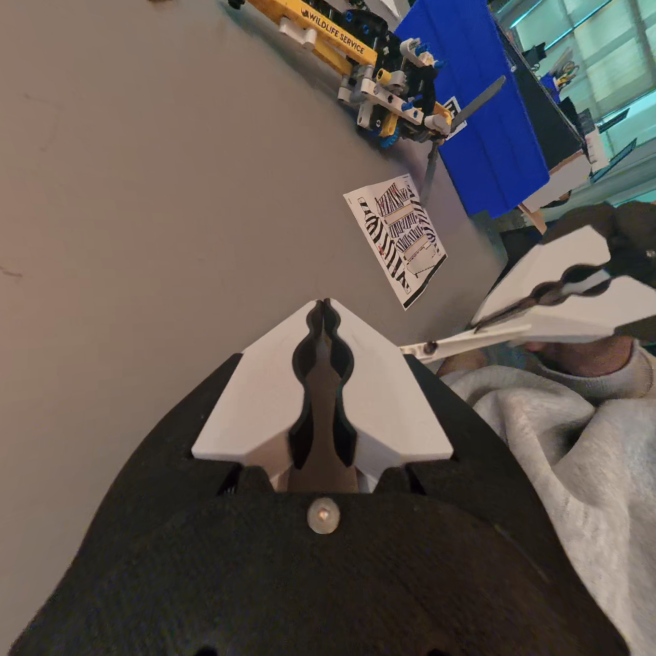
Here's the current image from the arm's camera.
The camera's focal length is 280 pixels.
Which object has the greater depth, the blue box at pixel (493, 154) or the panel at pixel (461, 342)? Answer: The blue box
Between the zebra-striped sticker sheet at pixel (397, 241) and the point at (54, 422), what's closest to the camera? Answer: The point at (54, 422)
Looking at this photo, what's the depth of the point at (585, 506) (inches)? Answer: 5.2 in
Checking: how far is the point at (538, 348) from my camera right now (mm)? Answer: 217 mm
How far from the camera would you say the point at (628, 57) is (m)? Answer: 4.147 m
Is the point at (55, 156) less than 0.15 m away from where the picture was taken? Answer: Yep
